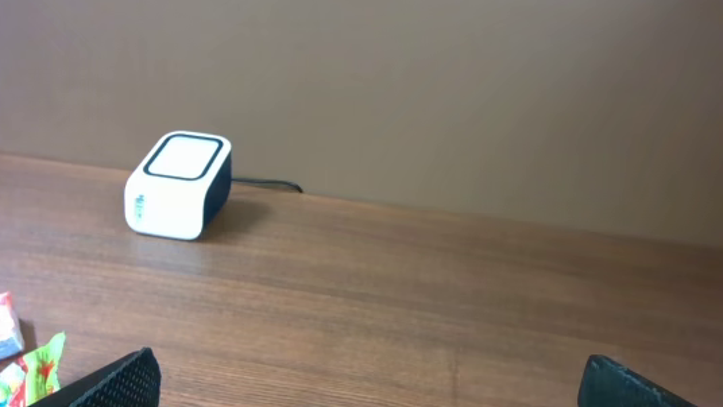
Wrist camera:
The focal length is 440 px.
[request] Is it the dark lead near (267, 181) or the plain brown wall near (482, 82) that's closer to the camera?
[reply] plain brown wall
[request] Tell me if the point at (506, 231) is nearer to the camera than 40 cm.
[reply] no
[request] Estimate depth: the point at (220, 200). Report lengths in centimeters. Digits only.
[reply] 53.7
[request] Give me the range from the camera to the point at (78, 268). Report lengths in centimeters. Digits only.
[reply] 42.2
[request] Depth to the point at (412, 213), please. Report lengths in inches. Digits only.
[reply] 24.2
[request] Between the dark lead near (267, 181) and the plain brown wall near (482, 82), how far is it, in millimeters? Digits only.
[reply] 326
